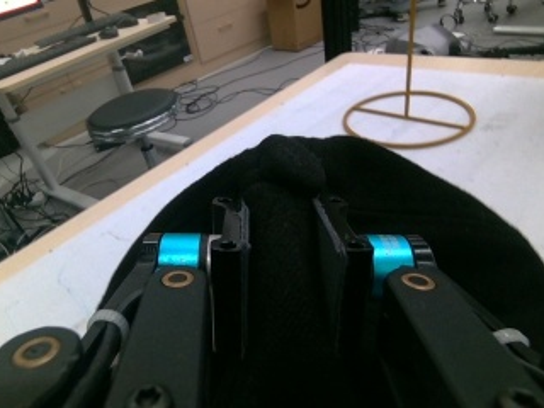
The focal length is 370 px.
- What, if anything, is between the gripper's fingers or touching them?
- black fabric
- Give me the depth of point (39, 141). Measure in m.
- 1.60 m, roughly.
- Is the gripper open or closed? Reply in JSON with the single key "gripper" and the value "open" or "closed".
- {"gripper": "open"}
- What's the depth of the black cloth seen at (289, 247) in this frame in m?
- Around 0.09 m.
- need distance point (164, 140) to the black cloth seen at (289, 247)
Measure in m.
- Somewhere around 1.90 m.
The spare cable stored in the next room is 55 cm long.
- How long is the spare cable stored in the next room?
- 55 cm
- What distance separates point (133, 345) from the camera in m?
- Looks like 0.05 m.
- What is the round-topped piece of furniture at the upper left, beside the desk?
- a stool
